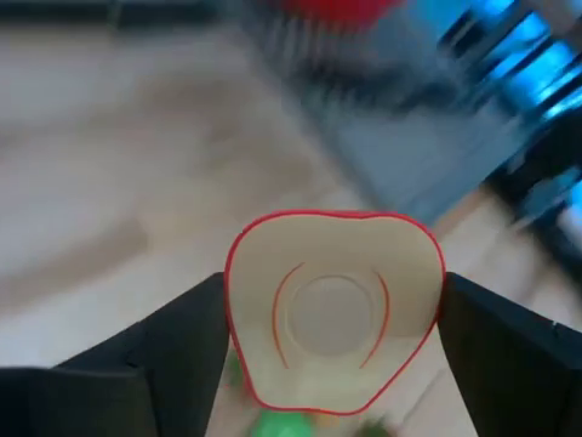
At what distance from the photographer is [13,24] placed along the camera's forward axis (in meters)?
0.330

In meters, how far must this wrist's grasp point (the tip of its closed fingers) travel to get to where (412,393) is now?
0.275

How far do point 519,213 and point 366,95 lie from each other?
42.0 centimetres

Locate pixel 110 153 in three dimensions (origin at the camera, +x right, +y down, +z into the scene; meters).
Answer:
(-0.142, -0.051, 0.314)

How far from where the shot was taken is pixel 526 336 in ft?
0.221

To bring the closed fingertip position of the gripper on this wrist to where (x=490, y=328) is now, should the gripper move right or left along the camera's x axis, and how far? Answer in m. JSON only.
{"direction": "right", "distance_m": 0.026}

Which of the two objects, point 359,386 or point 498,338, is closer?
point 498,338

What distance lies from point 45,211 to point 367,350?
258mm

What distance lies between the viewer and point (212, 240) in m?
0.317

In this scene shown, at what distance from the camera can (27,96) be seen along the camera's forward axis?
1.004 feet

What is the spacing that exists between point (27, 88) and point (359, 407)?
0.341 m

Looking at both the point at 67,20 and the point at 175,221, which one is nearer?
the point at 175,221

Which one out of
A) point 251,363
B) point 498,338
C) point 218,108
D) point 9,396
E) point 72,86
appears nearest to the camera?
point 9,396

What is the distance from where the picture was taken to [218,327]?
0.089m

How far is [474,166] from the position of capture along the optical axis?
293 mm

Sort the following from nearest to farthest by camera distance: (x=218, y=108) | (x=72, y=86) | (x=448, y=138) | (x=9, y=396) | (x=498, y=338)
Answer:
(x=9, y=396), (x=498, y=338), (x=448, y=138), (x=72, y=86), (x=218, y=108)

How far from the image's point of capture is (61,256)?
0.261m

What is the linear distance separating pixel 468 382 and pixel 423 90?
25.2 centimetres

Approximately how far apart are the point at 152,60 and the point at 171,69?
0.019 meters

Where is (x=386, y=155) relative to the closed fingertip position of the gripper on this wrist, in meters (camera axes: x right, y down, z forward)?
(0.046, -0.059, 0.136)

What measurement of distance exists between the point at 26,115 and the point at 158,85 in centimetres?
11.4

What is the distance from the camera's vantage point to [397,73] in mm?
280

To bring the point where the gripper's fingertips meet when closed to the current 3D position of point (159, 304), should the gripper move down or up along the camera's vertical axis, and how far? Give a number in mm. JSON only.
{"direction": "down", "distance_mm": 39}

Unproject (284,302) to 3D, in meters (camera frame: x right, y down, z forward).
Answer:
(-0.001, 0.020, 0.092)

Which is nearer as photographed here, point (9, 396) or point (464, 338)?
point (9, 396)

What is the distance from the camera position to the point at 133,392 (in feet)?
0.177

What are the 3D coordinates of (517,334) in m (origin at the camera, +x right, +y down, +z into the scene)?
(0.041, 0.021, 0.069)
